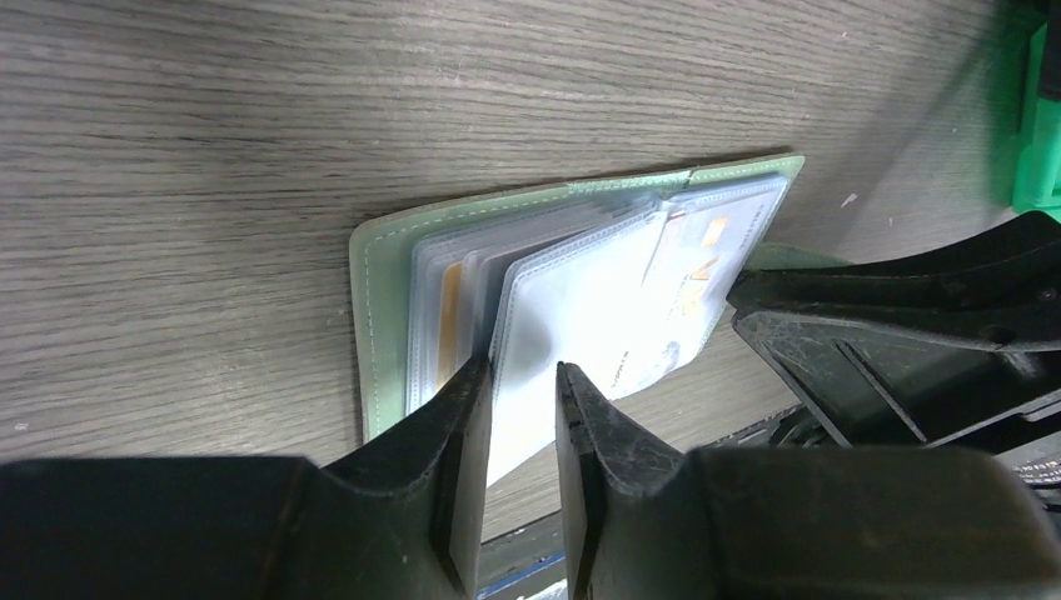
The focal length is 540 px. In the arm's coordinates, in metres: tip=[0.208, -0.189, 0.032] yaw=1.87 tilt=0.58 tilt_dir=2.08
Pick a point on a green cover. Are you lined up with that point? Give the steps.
Green cover: at (384, 236)
Where the gripper would land: (506, 349)
Gap right in the image ≈ -0.024 m
Gap up in the image ≈ 0.043 m
Image right, in the arm's axes = (cos(yaw), sin(yaw)) = (cos(1.87), sin(1.87)) = (-0.295, 0.956)
Image up, in the arm's axes = (-sin(yaw), cos(yaw)) = (-0.956, -0.295)
Move = gap right × image right + gap up × image up = -0.024 × (-0.295, 0.956) + 0.043 × (-0.956, -0.295) = (-0.034, -0.036) m
Target = tip + move = (0.208, -0.189) + (-0.034, -0.036) = (0.174, -0.225) m
Distance to move = √((-0.034)² + (-0.036)²) = 0.050 m
Lined up (within 0.02 m)? 0.050 ≥ 0.02, so no
